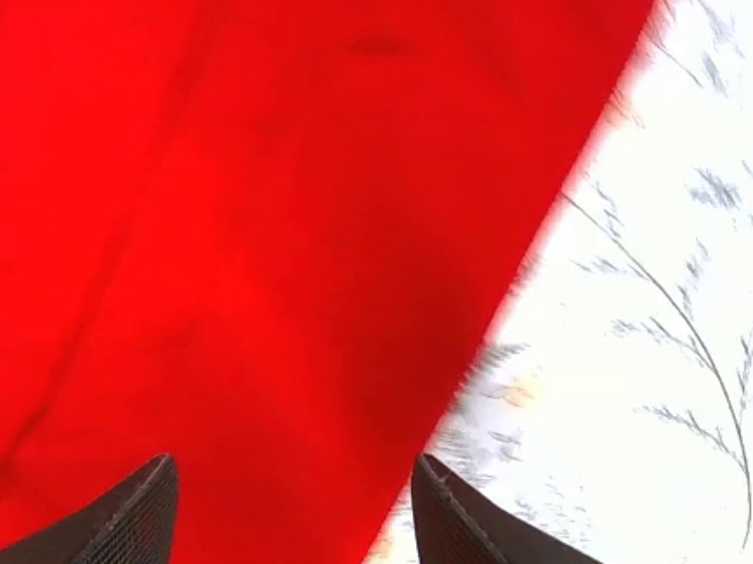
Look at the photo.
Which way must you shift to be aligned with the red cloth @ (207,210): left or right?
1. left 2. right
1.
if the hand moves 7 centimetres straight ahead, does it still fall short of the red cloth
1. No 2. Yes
2.
